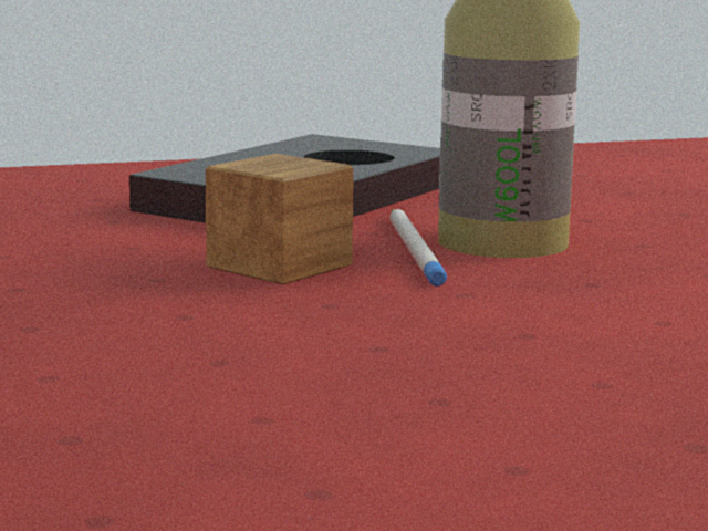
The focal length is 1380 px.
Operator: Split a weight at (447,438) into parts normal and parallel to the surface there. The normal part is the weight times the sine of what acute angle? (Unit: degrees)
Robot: 90
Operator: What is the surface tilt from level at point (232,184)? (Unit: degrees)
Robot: 90
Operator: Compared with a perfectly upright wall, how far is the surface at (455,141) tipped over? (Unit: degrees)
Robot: 0
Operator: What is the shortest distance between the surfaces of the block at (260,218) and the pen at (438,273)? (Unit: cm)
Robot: 2.5
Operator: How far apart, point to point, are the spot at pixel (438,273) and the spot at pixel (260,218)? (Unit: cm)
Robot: 6.9
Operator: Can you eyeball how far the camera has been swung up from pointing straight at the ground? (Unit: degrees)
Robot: 76
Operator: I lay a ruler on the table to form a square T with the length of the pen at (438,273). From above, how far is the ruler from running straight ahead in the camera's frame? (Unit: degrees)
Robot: 84
